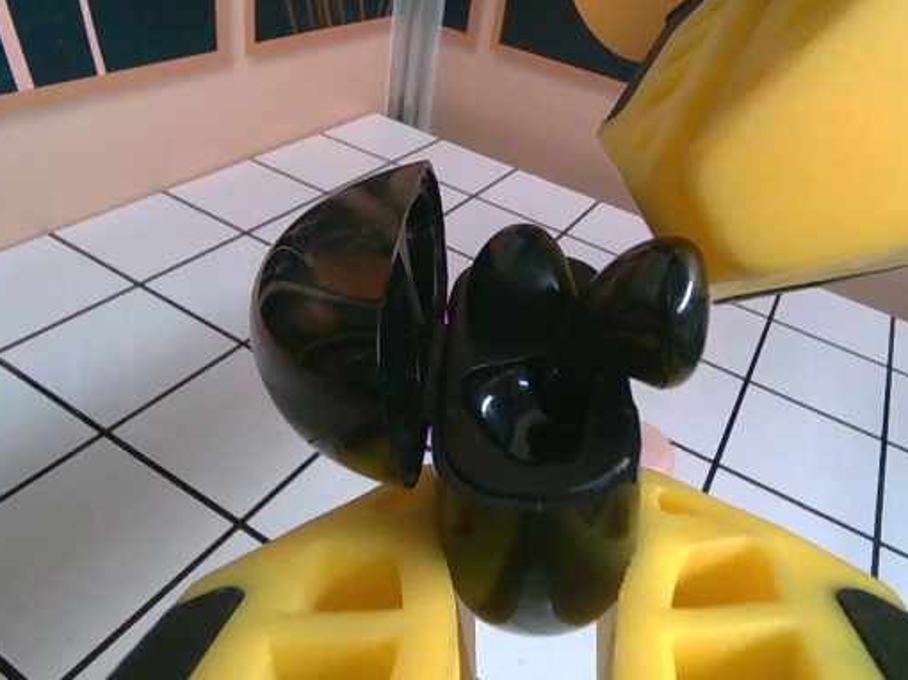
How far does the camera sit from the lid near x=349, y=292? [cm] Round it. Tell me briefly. Along the camera's viewing axis, the lid near x=349, y=292 is 6 cm out.
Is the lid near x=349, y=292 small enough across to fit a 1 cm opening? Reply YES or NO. NO.
